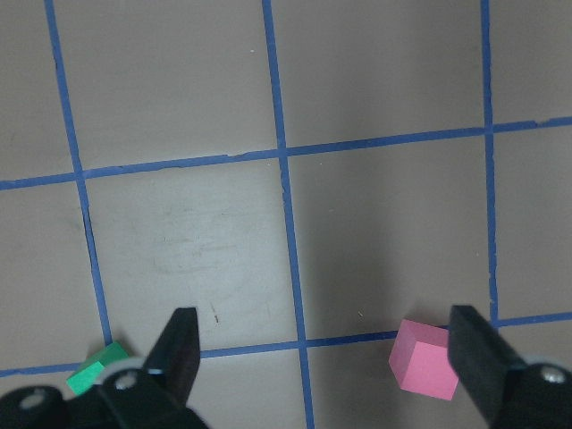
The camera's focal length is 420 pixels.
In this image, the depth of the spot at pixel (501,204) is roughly 19.4 inches.
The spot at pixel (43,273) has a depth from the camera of 19.7 inches.
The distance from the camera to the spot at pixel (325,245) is 19.6 inches.
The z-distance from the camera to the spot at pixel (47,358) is 20.3 inches.
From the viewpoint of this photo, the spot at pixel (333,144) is 18.9 inches away.
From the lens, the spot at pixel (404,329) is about 19.6 inches away.
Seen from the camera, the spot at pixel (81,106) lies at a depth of 18.5 inches.
